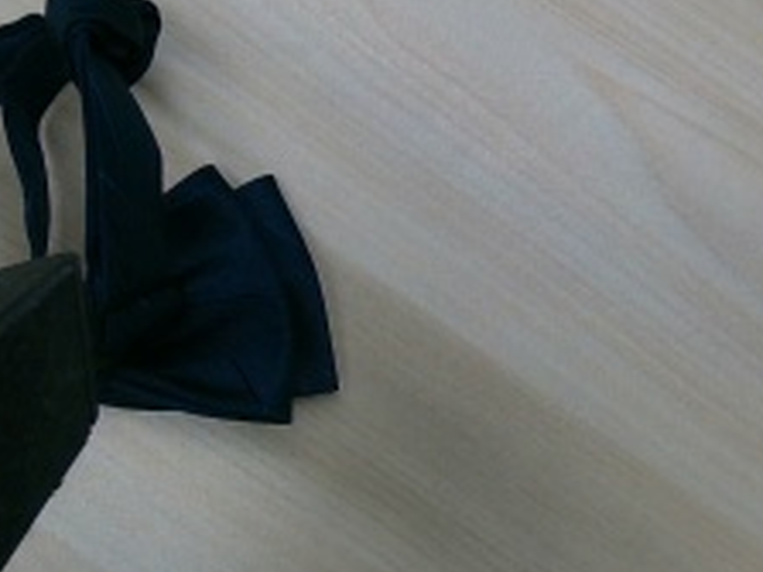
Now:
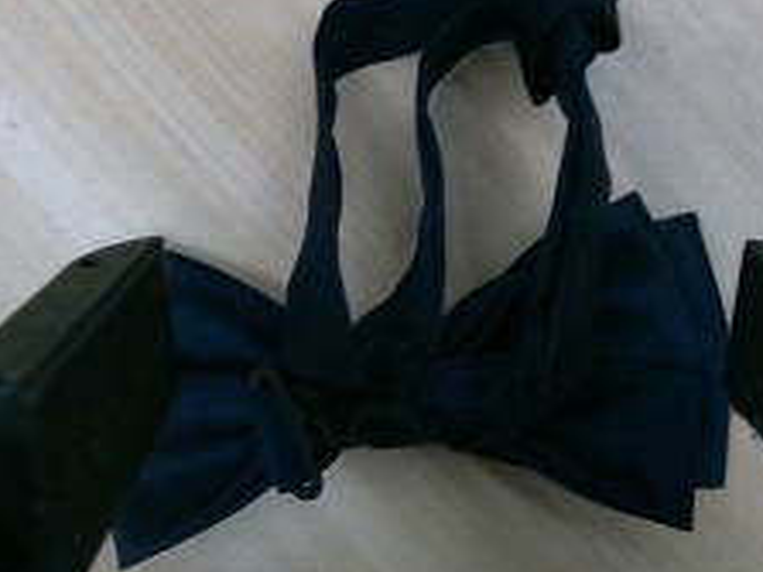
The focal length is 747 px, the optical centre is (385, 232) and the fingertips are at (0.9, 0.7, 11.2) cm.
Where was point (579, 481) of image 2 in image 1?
[195, 402]
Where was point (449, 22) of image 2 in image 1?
[17, 58]
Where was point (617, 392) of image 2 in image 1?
[217, 325]
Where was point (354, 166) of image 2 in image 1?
out of view
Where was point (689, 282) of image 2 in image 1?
[267, 228]
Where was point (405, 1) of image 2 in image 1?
out of view
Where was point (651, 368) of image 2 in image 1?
[240, 300]
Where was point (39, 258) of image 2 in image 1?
out of view
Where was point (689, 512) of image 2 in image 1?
[289, 409]
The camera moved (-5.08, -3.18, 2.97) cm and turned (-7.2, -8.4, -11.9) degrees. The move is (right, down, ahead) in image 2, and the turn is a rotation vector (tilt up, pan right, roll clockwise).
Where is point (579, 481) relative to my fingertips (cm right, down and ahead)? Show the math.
In image 1: (195, 402)
Lens distortion: small
With the camera's turn undone = (195, 402) rotated by (7.2, 8.4, 11.9) degrees = (290, 273)
Disparity in x = 290 - 579 = -289 px
Pixels from centre = 290 - 385 = -95 px
Depth = (focal length * move right - pixels from centre * move ahead) / disparity = (747 * (-5.08) - (-95) * 2.97) / (-289) = (-3794.76 - (-282.15)) / (-289) = -3512.61 / (-289) = 12.2 cm
Right of the camera = (x - centre x) * depth / focal length = (579 - 385) * 12.2 / 747 = 3.2 cm
Down from the camera = (y - centre y) * depth / focal length = (481 - 232) * 12.2 / 747 = 4.1 cm
From the fingertips = (right, down, depth) - fingertips = (3.2, 4.1, 12.2) - (0.9, 0.7, 11.2) = (2.3, 3.4, 1.0) cm
Between the fingers? no
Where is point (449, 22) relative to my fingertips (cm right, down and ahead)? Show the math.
In image 1: (17, 58)
Lens distortion: small
With the camera's turn undone = (17, 58) rotated by (7.2, 8.4, 11.9) degrees = (183, -92)
Disparity in x = 183 - 449 = -266 px
Pixels from centre = 183 - 385 = -202 px
Depth = (focal length * move right - pixels from centre * move ahead) / disparity = (747 * (-5.08) - (-202) * 2.97) / (-266) = (-3794.76 - (-599.94)) / (-266) = -3194.82 / (-266) = 12.0 cm
Right of the camera = (x - centre x) * depth / focal length = (449 - 385) * 12.0 / 747 = 1.0 cm
Down from the camera = (y - centre y) * depth / focal length = (22 - 232) * 12.0 / 747 = -3.4 cm
From the fingertips = (right, down, depth) - fingertips = (1.0, -3.4, 12.0) - (0.9, 0.7, 11.2) = (0.1, -4.1, 0.8) cm
Between the fingers? no
